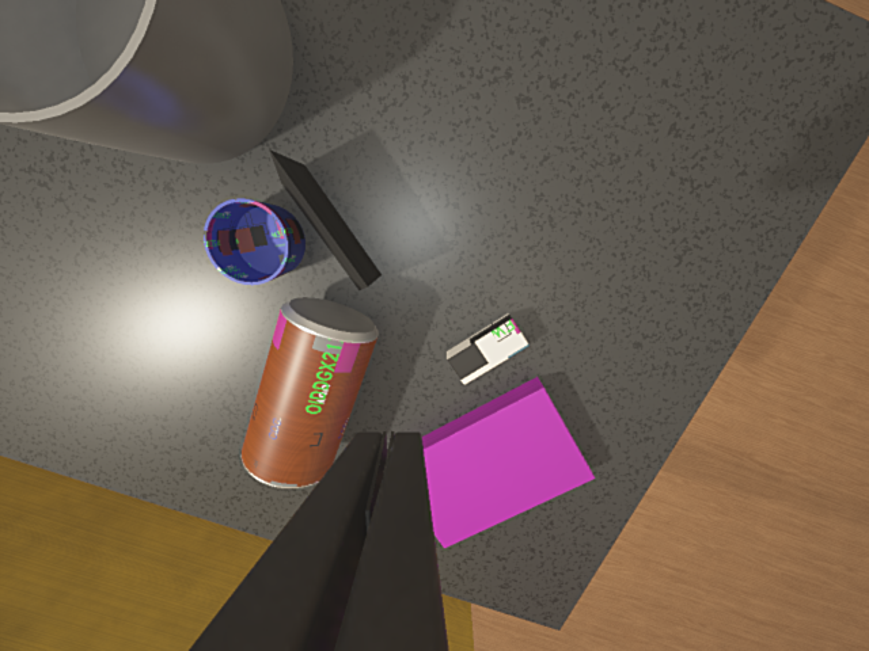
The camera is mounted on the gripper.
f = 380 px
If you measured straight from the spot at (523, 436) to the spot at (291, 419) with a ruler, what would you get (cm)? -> 16.9
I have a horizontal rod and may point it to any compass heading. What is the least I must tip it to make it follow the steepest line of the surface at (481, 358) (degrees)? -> 0
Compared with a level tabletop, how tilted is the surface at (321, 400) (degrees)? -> 27
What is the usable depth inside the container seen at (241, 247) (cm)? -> 3.3
